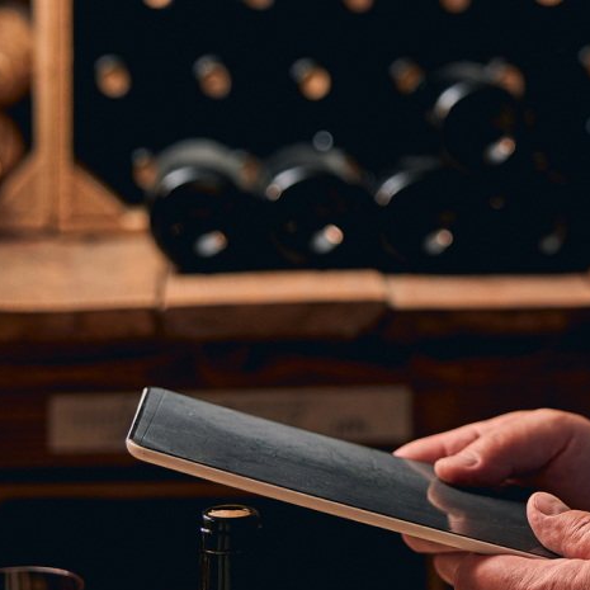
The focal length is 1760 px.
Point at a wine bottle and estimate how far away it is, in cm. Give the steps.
Position in the image: (206, 208)
Edges: (165, 149), (249, 268)
Apparent size = √((249 − 165)² + (268 − 149)²) = 146 px
Real size ≈ 10.5 cm
Depth = focal length × real size ÷ apparent size = 1760 × 10.5 ÷ 146 = 126.6 cm
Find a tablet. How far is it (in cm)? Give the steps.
Position in the image: (324, 476)
Edges: (132, 420), (555, 553)
Apparent size = √((555 − 132)² + (553 − 420)²) = 443 px
Real size ≈ 19.0 cm
Depth = focal length × real size ÷ apparent size = 1760 × 19.0 ÷ 443 = 75.5 cm
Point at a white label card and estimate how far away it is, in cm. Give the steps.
Position in the image: (270, 405)
Edges: (46, 420), (410, 407)
Apparent size = √((410 − 46)² + (420 − 407)²) = 364 px
Real size ≈ 24.8 cm
Depth = focal length × real size ÷ apparent size = 1760 × 24.8 ÷ 364 = 119.9 cm
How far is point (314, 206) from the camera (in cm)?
127.0
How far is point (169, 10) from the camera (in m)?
1.430
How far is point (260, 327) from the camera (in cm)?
117.9
